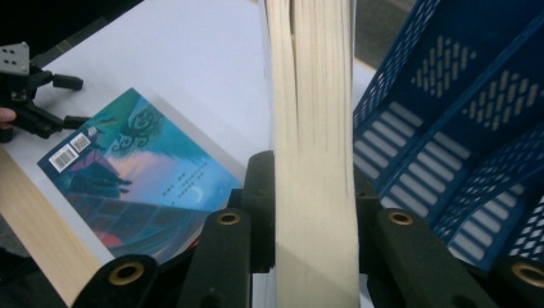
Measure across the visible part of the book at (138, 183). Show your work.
Real span ≈ 16.7 cm
Opposite edges: (89, 224), (191, 139)
Apparent span = √((191 − 89)² + (224 − 139)²) = 133 px
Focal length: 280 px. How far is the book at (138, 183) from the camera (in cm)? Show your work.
Distance = focal length × real span / apparent span = 280 × 16.7 / 133 = 35.2 cm
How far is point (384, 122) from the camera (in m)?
0.44
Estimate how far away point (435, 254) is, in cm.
6.0
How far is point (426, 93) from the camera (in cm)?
40.8
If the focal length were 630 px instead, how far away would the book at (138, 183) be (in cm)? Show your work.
Distance = focal length × real span / apparent span = 630 × 16.7 / 133 = 79.1 cm
